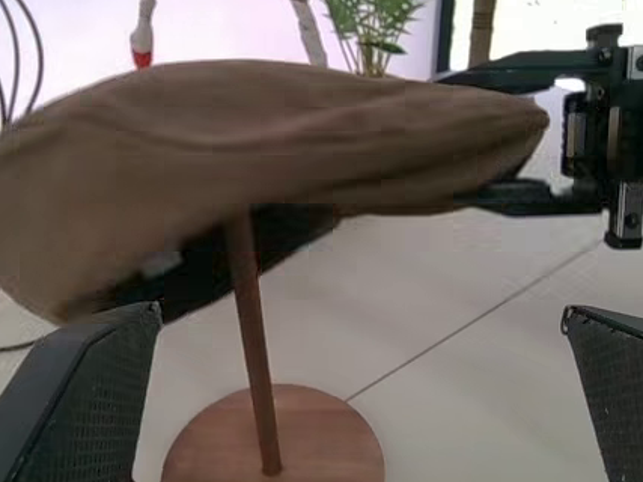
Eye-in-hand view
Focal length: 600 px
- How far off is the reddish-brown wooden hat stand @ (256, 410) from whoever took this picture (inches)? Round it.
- 13 inches, roughly.
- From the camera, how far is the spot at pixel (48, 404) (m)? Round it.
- Approximately 0.06 metres.
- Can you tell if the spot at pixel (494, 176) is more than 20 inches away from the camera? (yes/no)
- No.
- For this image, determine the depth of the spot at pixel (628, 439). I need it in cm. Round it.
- It's roughly 8 centimetres from the lens.
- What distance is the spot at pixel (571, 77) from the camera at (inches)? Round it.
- Roughly 10 inches from the viewpoint.
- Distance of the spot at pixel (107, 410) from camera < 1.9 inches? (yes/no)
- No.
